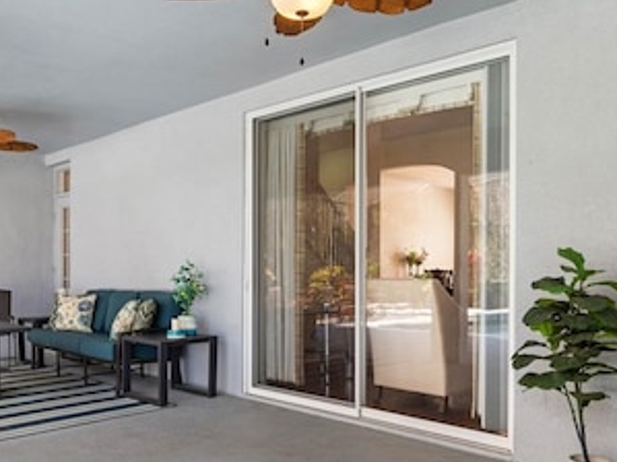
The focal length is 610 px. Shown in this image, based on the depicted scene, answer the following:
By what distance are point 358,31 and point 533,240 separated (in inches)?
70.1

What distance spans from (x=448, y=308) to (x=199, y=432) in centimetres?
193

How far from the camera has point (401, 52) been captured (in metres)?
4.37

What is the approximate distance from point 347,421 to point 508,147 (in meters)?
2.24

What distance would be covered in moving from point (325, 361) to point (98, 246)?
364cm

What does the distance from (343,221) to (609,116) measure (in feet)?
6.57

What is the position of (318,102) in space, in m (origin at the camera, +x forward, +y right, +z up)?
(5.01, 0.07, 1.02)

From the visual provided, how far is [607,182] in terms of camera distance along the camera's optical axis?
11.1ft

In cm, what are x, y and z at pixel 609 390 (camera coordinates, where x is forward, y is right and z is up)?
(329, 159, -86)

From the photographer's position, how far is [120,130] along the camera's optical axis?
22.7 feet

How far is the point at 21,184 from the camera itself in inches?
318

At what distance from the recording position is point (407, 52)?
4341 millimetres

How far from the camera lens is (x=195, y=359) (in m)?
5.79

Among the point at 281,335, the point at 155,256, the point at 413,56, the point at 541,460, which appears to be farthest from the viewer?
the point at 155,256

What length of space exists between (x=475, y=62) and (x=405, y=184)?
0.92 meters

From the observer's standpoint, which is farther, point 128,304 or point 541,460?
point 128,304

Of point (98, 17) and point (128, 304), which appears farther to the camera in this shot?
point (128, 304)

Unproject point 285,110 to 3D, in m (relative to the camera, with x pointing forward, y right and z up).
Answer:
(5.24, -0.20, 1.00)

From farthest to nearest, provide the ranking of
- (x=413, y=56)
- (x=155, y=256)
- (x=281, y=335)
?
1. (x=155, y=256)
2. (x=281, y=335)
3. (x=413, y=56)

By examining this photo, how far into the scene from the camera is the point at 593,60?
348cm

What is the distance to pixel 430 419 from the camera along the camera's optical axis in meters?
4.15

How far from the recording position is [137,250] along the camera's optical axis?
6.62 metres

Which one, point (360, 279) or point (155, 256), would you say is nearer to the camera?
point (360, 279)
